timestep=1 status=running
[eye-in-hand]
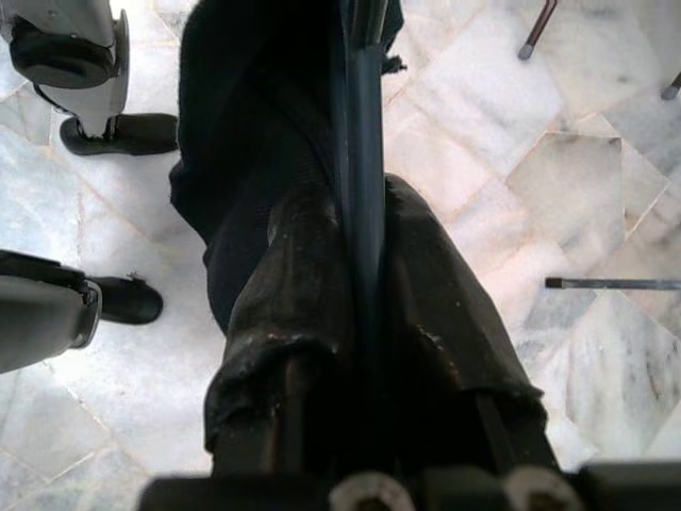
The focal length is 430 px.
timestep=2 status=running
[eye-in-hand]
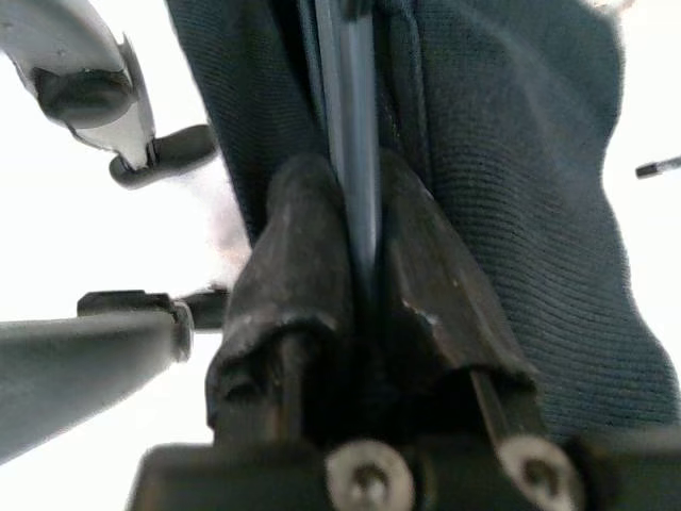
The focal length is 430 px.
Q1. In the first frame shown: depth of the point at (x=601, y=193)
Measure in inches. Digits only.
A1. 37.8

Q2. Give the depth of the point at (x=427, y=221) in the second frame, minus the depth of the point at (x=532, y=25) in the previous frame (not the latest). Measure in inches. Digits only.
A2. -35.2

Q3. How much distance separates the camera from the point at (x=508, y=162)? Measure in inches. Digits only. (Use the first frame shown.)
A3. 35.9

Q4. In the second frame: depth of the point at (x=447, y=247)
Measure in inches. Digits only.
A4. 2.4

